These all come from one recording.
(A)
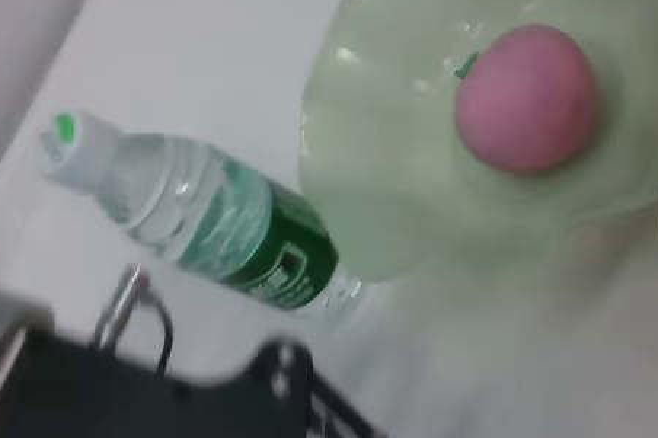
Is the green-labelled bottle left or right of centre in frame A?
Left
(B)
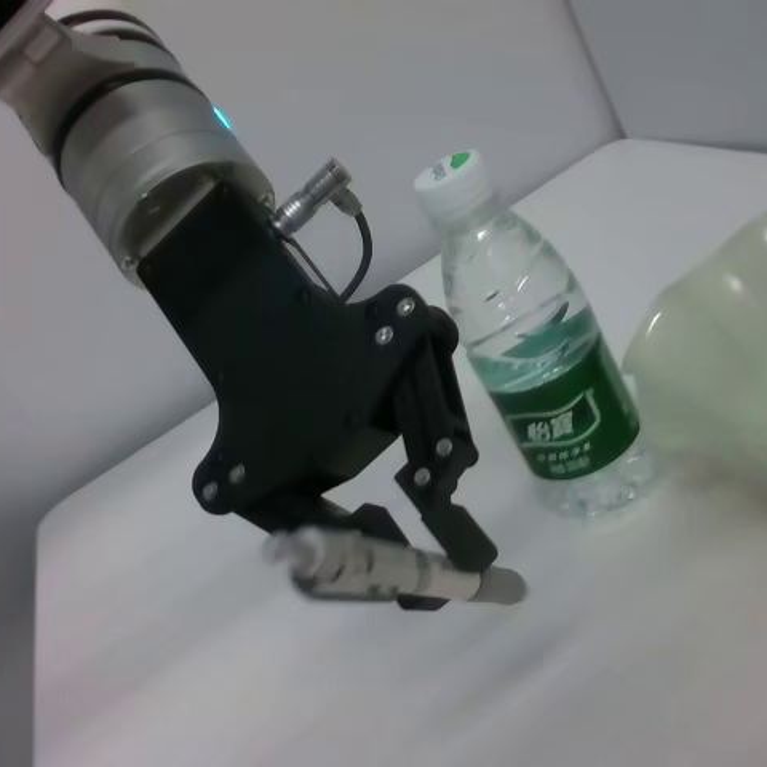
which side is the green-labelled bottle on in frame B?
Right
